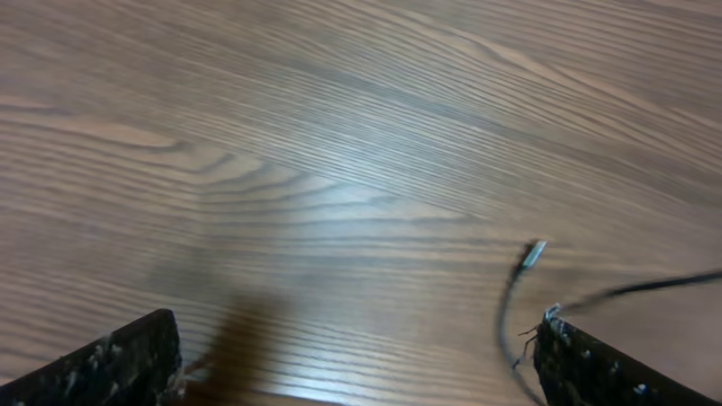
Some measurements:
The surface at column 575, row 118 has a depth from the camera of 35.4 centimeters.
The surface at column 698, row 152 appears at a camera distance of 38.0 centimeters.
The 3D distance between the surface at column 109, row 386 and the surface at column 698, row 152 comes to 51.5 centimeters.
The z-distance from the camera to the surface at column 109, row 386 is 7.2 centimeters.
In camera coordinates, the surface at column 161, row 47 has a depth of 28.9 centimeters.
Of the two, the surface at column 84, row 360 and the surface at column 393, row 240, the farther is the surface at column 393, row 240.
